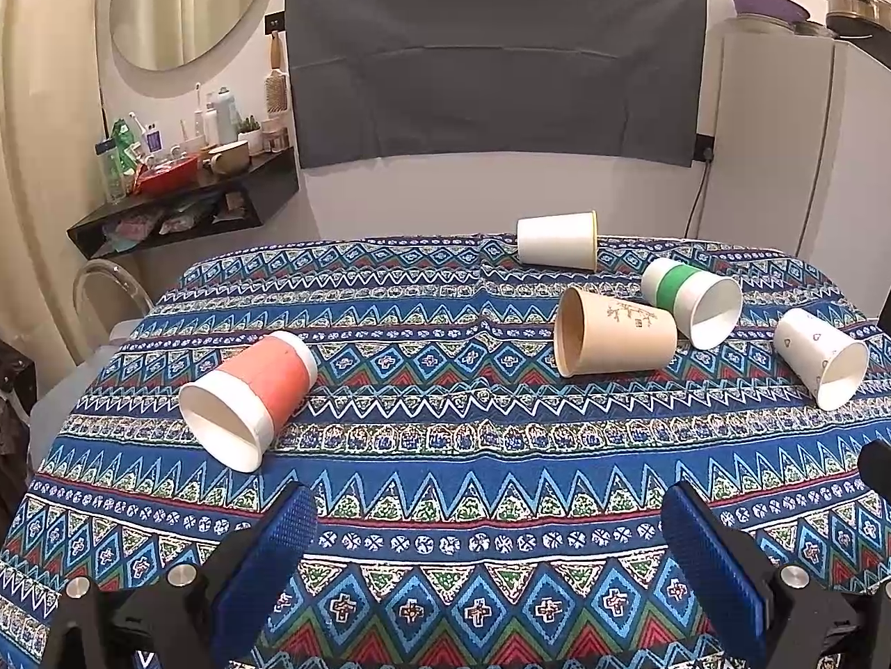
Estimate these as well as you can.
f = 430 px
Looking at this photo's reflection in a mirror, which side of the picture is the orange cup at (248, 389) on, right or left?
=> right
If I tell a helper to swap the white printed cup at (822, 354) with the tan cup at (613, 338), in which direction would they carry the tan cup at (613, 338) across the image, right or left?
=> right
One statement says the white printed cup at (822, 354) is right of the image centre; another says it is left. Which should be rejected, the first or the second?
=> the second
If you stood where the camera is, facing the same way, which way, left or right, would you turn your head to look straight at the white fridge at (815, 149)?
=> right
